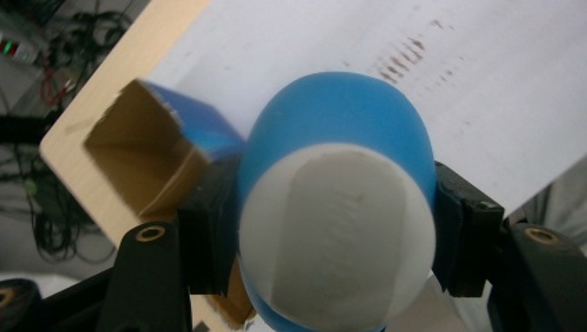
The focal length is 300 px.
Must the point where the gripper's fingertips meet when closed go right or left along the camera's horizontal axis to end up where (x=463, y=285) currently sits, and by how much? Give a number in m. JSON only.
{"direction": "right", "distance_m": 0.035}

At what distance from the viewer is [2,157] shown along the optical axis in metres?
1.26

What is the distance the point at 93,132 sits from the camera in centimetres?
30.9

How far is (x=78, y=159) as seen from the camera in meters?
0.53

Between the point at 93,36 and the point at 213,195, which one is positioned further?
the point at 93,36

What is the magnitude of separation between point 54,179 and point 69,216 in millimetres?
166

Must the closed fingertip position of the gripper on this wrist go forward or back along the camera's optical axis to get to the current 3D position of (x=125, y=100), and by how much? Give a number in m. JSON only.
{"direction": "forward", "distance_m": 0.195}

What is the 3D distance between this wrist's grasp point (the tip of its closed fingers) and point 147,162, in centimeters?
33.4

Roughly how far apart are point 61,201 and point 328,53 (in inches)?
52.75

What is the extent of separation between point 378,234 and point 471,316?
590 millimetres

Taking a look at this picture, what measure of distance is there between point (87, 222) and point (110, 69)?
1.00 meters

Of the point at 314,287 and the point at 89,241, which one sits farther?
the point at 89,241

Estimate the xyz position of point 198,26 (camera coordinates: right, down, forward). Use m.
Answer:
(-0.144, -0.210, 0.451)

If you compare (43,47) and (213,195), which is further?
(43,47)

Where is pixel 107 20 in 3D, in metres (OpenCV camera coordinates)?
(-0.792, -0.622, 1.264)

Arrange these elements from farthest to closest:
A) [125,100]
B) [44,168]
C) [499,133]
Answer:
[44,168], [499,133], [125,100]

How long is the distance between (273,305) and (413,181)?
0.04 meters

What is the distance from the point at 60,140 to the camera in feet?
1.75

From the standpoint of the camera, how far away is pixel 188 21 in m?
0.46

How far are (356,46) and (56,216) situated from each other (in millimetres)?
1440

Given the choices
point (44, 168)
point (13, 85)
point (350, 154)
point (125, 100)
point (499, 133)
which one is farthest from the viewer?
point (13, 85)

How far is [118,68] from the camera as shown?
50.1 centimetres

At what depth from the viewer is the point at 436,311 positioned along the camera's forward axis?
0.57 meters

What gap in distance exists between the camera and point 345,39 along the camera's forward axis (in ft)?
1.34

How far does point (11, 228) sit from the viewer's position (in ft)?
4.54

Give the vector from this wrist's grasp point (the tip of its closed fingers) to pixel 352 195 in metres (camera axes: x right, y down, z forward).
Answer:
(0.003, -0.001, -0.047)

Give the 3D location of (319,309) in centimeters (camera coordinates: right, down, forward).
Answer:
(0.6, 3.3, 6.9)
